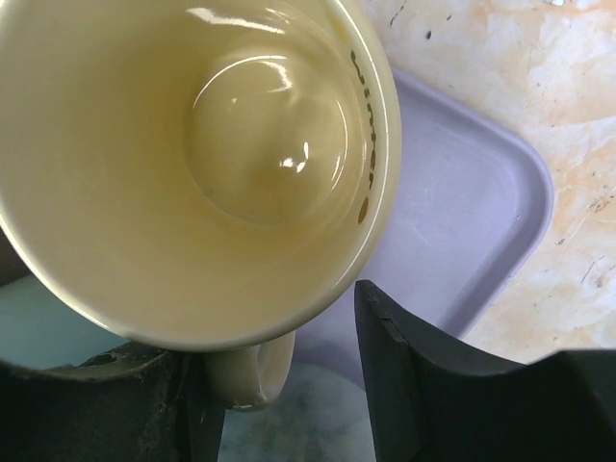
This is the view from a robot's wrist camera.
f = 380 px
Identify the one closer to the camera: point (501, 348) or the lavender tray near (462, 221).
Answer: The lavender tray near (462, 221)
Identify the one closer to the camera: point (453, 283) or point (545, 123).
Answer: Point (545, 123)
Identify the one closer to the camera: point (515, 174) or point (292, 70).
Answer: Point (292, 70)
The lavender tray near (462, 221) is how far from point (501, 348)?
Answer: 7.7 cm
